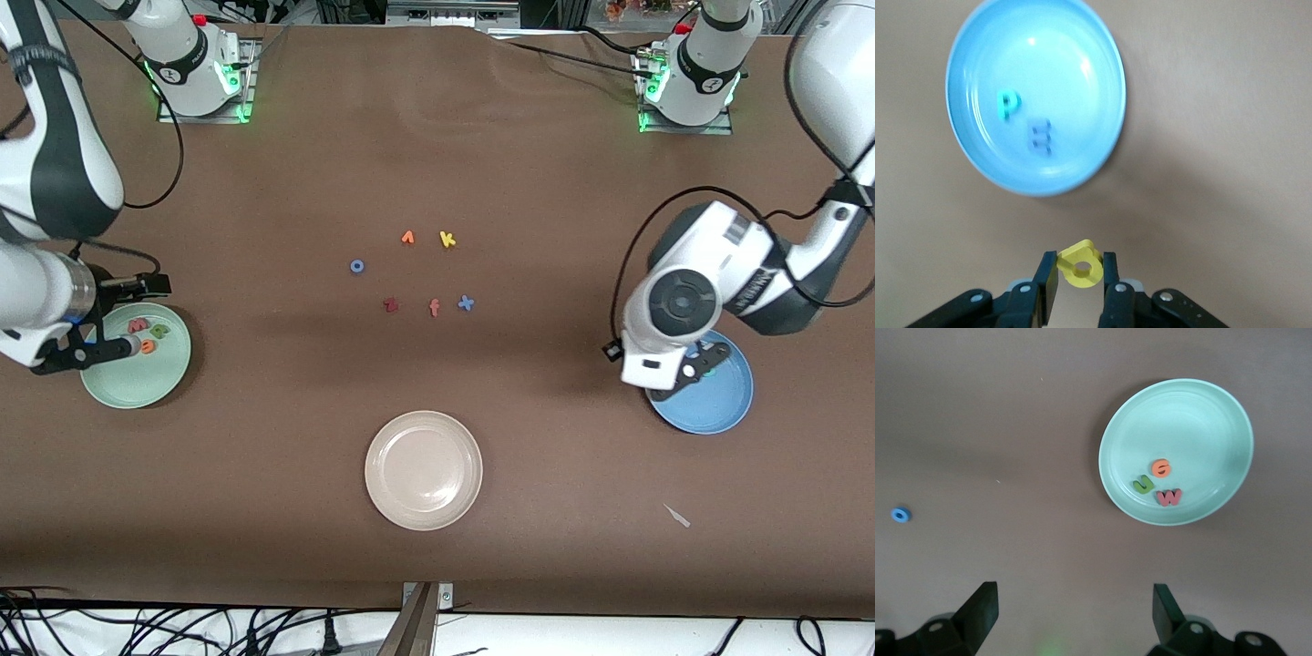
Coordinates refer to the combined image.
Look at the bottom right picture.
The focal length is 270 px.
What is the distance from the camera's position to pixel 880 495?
0.409 m

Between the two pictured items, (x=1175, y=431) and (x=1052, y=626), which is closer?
(x=1175, y=431)

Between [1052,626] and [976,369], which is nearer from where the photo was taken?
[976,369]

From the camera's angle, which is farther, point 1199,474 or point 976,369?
point 1199,474

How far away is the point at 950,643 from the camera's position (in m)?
0.096

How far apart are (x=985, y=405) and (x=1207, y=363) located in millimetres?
284

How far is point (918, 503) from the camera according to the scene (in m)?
0.412

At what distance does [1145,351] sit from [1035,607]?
1.529ft

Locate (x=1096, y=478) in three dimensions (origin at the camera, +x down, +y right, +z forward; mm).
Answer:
(-21, 2, 385)

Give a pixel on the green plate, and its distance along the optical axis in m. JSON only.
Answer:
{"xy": [1175, 451], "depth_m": 0.360}

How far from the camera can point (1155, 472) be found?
1.205 feet

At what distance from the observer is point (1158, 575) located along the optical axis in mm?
458

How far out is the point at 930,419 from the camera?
14.02 inches

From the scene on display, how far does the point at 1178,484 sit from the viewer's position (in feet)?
1.246

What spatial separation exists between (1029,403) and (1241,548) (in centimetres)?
39.6

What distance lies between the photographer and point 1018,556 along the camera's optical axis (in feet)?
1.483

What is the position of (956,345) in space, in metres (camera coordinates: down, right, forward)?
(-0.178, -0.168, 0.317)

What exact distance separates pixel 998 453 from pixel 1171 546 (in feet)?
0.999
